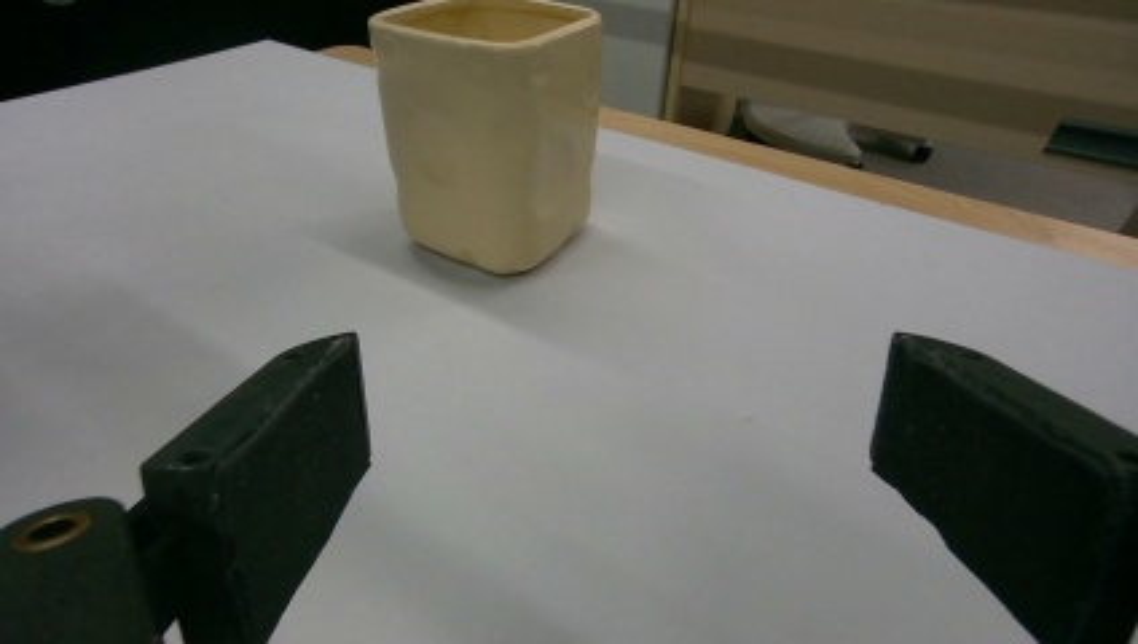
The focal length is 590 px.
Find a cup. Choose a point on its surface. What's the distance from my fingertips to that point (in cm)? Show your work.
Where the fingertips would meet: pixel (613, 355), depth ≈ 11.2 cm
Cup: pixel (489, 132), depth ≈ 23.8 cm
Ahead = object depth - fingertip depth = 23.8 - 11.2 = 12.6 cm
Right of the fingertips ≈ -4.1 cm
Down from the fingertips ≈ -8.3 cm
Distance = sqrt(ahead^2 + right^2 + down^2) = sqrt(12.6^2 + (-4.1)^2 + (-8.3)^2) = 15.6 cm
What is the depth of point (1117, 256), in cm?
36.3
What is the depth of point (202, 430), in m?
0.07
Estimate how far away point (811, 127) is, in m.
1.79
